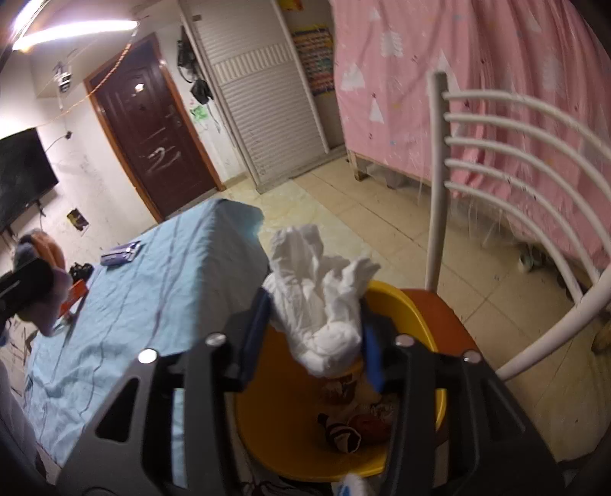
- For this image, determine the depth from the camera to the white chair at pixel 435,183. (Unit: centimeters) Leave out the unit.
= 34
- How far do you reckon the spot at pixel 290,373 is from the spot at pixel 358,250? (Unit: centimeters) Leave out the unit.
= 95
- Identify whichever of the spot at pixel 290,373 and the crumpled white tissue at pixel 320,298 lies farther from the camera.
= spot at pixel 290,373
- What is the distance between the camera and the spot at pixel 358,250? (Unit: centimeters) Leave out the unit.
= 122
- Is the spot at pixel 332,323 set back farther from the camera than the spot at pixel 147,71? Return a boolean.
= False
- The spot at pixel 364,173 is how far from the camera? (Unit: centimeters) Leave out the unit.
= 172
